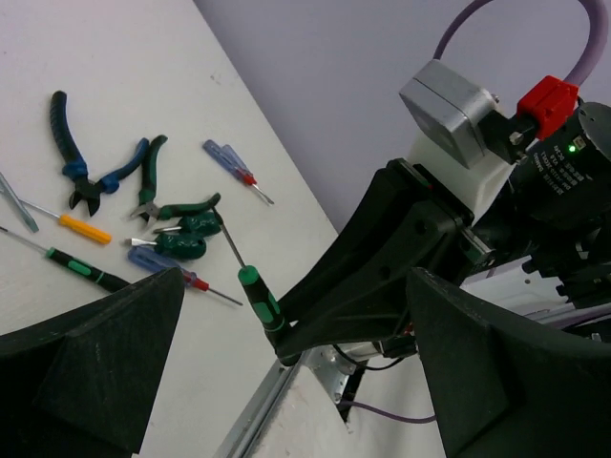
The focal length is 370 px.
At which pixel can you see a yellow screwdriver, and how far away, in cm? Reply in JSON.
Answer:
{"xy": [81, 230], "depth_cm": 37.1}

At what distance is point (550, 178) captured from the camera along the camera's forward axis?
0.208 metres

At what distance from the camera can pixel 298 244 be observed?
27.43 inches

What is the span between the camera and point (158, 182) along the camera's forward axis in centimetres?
48.7

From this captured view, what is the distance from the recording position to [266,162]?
0.727 m

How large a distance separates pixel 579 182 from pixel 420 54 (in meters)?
0.598

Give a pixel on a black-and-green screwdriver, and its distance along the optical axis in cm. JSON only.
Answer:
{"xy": [259, 299], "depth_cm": 19.0}

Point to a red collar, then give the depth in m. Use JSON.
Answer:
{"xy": [200, 284], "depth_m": 0.455}

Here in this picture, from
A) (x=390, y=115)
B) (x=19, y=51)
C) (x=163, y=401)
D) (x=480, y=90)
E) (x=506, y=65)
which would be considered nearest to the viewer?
(x=480, y=90)

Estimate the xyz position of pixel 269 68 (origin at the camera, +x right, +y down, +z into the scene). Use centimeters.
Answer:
(-8.4, -36.1, 81.0)

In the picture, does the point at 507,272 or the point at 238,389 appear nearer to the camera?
the point at 238,389

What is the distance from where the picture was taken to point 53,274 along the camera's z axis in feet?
1.116

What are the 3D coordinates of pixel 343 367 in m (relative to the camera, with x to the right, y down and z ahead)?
(0.057, 0.217, 0.602)

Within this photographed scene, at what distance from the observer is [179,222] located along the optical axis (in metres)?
0.476

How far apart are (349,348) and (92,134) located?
1.542ft

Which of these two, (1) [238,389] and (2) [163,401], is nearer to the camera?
(2) [163,401]

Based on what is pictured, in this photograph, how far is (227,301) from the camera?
496 millimetres

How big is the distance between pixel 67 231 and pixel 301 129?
0.568m

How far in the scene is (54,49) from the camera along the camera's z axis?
44.4 cm

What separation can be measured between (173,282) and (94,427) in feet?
0.195
